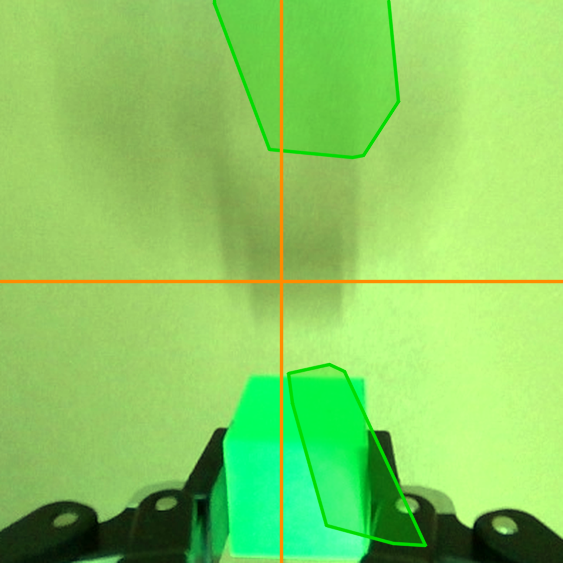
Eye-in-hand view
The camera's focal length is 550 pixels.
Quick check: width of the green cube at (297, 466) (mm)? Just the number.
33

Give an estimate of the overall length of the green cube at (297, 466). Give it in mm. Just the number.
47

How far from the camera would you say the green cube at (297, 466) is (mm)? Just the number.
129

